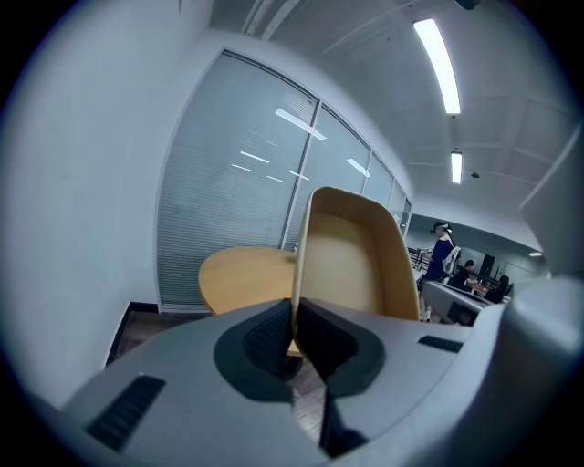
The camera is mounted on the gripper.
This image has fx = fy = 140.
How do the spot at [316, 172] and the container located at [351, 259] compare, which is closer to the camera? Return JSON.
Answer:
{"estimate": "container located at [351, 259]"}
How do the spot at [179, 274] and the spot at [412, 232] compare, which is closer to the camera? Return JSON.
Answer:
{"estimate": "spot at [179, 274]"}
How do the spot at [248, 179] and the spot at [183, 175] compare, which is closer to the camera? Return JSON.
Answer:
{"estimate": "spot at [183, 175]"}
